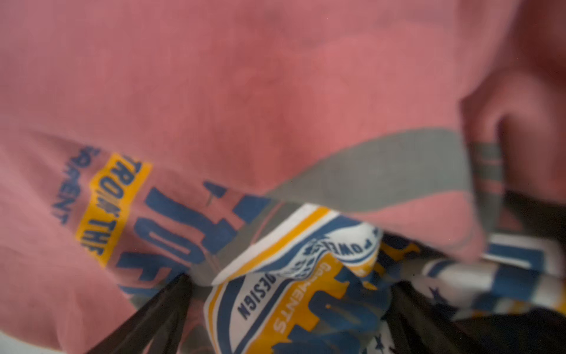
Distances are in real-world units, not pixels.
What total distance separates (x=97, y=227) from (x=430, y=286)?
13.3 cm

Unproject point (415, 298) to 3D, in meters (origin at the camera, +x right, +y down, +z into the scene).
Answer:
(0.047, 0.042, 0.071)

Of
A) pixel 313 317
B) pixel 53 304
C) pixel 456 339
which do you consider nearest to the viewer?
pixel 456 339

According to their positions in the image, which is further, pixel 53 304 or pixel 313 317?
pixel 53 304

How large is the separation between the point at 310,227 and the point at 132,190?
69 millimetres

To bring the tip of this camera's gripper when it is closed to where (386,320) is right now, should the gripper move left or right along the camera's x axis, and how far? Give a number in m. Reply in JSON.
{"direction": "right", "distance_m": 0.044}

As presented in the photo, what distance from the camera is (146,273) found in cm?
8.8

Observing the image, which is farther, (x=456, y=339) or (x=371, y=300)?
(x=371, y=300)

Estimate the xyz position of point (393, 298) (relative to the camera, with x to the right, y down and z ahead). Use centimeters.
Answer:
(4.4, 4.7, 8.1)

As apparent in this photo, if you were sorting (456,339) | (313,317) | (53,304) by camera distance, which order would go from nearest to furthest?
(456,339) < (313,317) < (53,304)

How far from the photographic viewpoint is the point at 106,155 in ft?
0.240

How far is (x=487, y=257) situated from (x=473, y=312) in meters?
0.025

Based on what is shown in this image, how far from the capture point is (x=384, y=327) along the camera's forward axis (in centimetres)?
8.4

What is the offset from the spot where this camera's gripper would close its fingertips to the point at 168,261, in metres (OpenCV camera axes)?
(-0.051, -0.015, -0.007)

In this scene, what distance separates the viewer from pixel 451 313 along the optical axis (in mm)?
74

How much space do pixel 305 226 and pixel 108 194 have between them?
7.7 centimetres

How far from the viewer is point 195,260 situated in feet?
0.266

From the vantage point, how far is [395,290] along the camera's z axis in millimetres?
79

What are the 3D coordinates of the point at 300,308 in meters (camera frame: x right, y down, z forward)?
(0.006, 0.052, 0.082)

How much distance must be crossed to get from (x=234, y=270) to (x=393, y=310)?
67 millimetres

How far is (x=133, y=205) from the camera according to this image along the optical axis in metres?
0.077

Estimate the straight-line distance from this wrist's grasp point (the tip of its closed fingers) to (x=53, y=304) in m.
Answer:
0.123

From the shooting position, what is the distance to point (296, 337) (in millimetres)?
82

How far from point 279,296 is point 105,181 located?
8.0 cm

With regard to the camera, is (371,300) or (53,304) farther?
(53,304)

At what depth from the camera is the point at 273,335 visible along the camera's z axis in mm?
83
